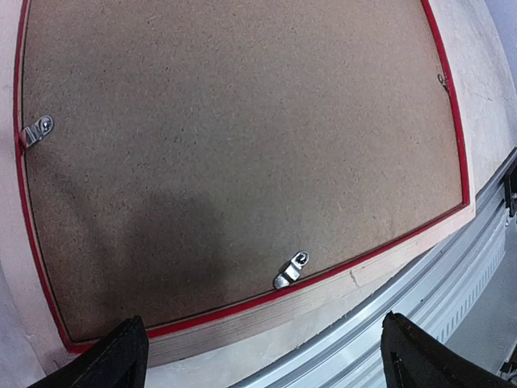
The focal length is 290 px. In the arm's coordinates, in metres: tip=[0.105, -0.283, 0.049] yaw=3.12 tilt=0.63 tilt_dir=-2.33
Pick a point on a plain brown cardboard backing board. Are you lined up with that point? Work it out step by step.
Plain brown cardboard backing board: pixel (232, 137)
Where the gripper would land if lowered vertically: (228, 303)
Gap right in the image ≈ 0.005 m
Gap up in the image ≈ 0.078 m
Image right, in the arm's axes = (cos(yaw), sin(yaw)) = (cos(3.12), sin(3.12)) = (-1.000, 0.022)
Image up, in the arm's axes = (-sin(yaw), cos(yaw)) = (-0.022, -1.000)
Move = gap right * image right + gap up * image up = 0.005 * (-1.000, 0.022) + 0.078 * (-0.022, -1.000) = (-0.007, -0.078) m
New position = tip + move = (0.105, -0.283) + (-0.007, -0.078) = (0.098, -0.361) m
Length of the move = sqrt((-0.007)^2 + (-0.078)^2) = 0.078 m
Lined up (within 0.02 m)? 0.078 >= 0.02, so no
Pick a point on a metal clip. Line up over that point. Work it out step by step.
Metal clip: pixel (287, 275)
Where the gripper would land if lowered vertically: (228, 303)
Gap right in the image ≈ 0.031 m
Gap up in the image ≈ 0.011 m
Image right, in the arm's axes = (cos(yaw), sin(yaw)) = (cos(3.12), sin(3.12)) = (-1.000, 0.022)
Image up, in the arm's axes = (-sin(yaw), cos(yaw)) = (-0.022, -1.000)
Move = gap right * image right + gap up * image up = 0.031 * (-1.000, 0.022) + 0.011 * (-0.022, -1.000) = (-0.031, -0.010) m
New position = tip + move = (0.105, -0.283) + (-0.031, -0.010) = (0.074, -0.293) m
Length of the move = sqrt((-0.031)^2 + (-0.010)^2) = 0.033 m
Already lined up (within 0.02 m)? 0.033 >= 0.02, so no
